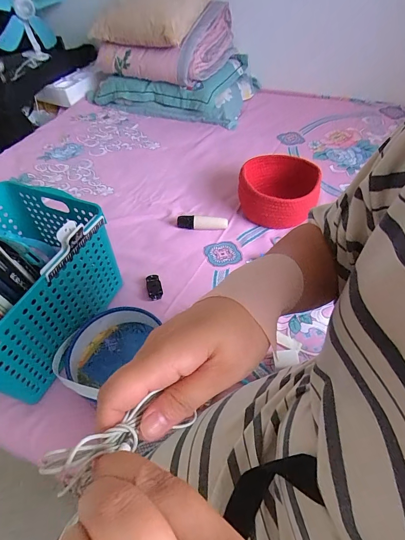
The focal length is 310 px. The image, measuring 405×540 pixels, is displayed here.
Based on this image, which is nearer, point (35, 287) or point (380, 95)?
point (35, 287)

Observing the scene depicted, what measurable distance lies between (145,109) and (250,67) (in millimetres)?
481

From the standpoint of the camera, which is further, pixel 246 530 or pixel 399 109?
pixel 399 109

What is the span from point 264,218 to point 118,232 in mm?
383

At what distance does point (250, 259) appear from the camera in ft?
2.50

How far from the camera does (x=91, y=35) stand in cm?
114.7

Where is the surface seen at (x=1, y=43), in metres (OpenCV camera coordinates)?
(-0.837, -0.942, 1.299)

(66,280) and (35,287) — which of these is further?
(66,280)

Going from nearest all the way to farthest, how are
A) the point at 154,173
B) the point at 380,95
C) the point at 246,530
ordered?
the point at 246,530
the point at 154,173
the point at 380,95

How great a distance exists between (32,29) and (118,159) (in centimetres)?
77.5

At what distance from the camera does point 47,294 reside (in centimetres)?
49.7

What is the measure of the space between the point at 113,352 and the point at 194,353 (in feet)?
1.55

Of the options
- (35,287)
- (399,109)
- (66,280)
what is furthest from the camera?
(399,109)

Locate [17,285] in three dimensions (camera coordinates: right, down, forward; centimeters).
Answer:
(-30.1, 2.6, 50.8)

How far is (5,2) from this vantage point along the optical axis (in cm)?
111.7

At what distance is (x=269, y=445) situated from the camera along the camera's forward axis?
364 millimetres

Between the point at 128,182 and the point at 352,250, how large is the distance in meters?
0.80

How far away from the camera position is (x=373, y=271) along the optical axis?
0.26 m

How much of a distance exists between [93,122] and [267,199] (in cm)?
87.5

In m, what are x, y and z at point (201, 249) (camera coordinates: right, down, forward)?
(-0.002, -0.053, 0.787)

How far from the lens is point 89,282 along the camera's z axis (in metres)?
0.59

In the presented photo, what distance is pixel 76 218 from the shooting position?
0.63 meters

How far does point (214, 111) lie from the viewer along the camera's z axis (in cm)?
117.8
